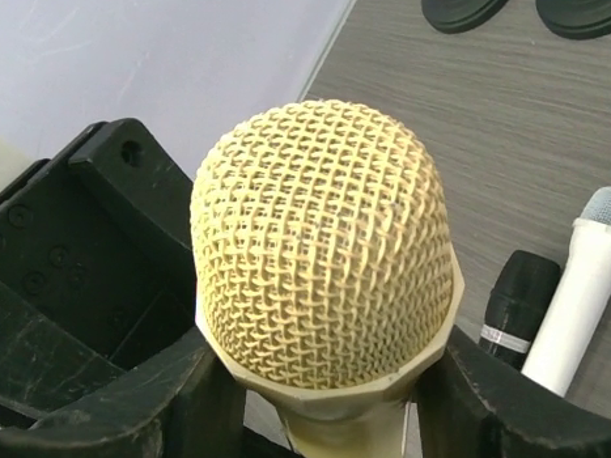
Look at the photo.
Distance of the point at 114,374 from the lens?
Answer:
5.5 in
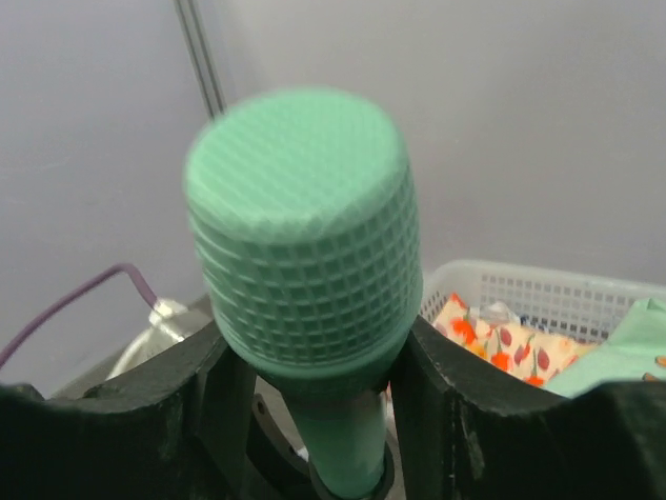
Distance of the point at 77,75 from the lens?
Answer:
27.4 in
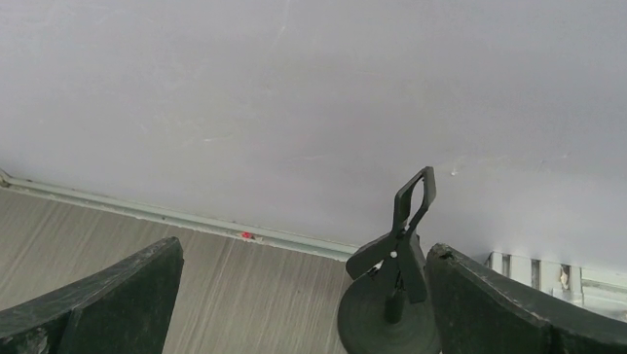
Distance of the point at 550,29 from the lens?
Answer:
9.5 in
